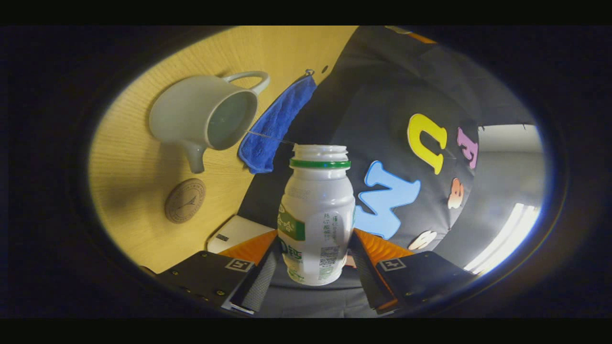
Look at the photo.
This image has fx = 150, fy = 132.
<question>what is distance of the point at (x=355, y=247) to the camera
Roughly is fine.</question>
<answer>11 cm.</answer>
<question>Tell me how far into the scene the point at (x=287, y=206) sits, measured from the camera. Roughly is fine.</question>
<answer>10 cm.</answer>
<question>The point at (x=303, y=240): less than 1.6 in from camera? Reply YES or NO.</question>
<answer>NO.</answer>
